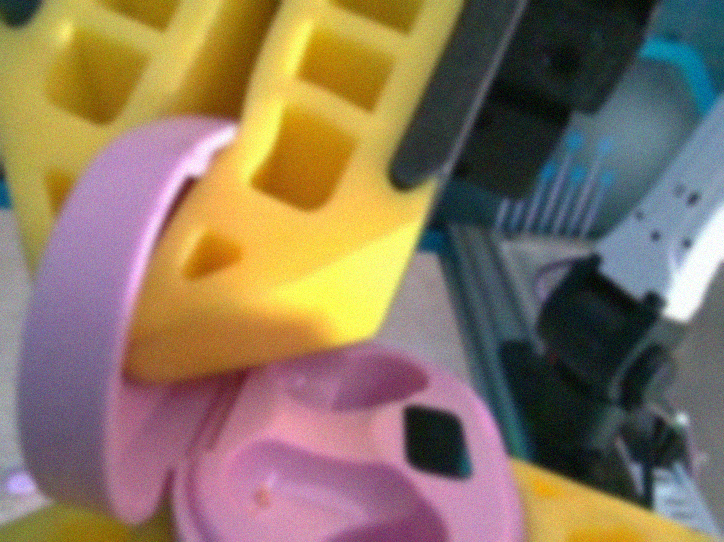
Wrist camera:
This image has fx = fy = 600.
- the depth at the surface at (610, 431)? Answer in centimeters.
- I'd say 43.5 centimeters.
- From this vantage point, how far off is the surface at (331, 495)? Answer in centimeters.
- Depth: 6.9 centimeters.
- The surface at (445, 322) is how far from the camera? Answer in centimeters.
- Maybe 57.2 centimeters.
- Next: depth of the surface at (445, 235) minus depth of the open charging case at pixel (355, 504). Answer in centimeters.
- Roughly 65.3 centimeters.
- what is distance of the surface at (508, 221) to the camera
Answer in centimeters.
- I'd say 72.7 centimeters.
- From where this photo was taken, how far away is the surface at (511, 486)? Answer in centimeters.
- Its depth is about 7.1 centimeters.
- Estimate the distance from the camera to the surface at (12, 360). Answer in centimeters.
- The depth is 44.8 centimeters.
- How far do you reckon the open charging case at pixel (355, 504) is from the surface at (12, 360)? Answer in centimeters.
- roughly 46.8 centimeters
